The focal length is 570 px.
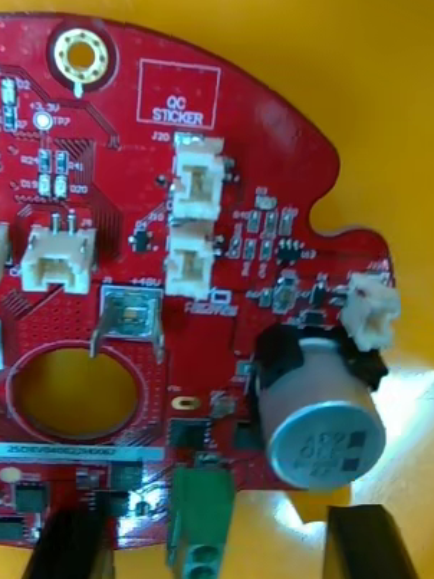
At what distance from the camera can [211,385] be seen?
88mm

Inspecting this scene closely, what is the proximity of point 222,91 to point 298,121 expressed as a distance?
0.01 meters

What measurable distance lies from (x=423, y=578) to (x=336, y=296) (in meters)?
0.07

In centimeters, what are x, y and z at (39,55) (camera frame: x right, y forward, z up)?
(-2.0, 6.4, 2.7)

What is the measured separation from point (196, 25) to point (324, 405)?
0.06 meters

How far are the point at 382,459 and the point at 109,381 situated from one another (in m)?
0.05

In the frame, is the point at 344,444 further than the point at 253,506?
No

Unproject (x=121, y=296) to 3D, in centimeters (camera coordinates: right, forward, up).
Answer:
(-1.3, 7.9, -0.1)

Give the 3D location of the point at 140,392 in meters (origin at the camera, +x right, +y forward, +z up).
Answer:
(-0.012, 0.089, -0.016)

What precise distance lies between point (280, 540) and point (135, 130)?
8.5 centimetres

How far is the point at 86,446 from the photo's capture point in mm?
92

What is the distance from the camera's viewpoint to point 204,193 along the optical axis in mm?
69

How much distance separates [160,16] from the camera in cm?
7.7

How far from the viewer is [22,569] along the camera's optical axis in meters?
0.11

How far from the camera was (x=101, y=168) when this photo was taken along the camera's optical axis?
0.231 feet

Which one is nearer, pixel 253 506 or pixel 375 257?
pixel 375 257

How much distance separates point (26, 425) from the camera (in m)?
0.09

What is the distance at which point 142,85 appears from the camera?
0.218ft

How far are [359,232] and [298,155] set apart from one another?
15 mm

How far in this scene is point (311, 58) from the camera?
80 mm

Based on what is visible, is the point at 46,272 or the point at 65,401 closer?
the point at 46,272
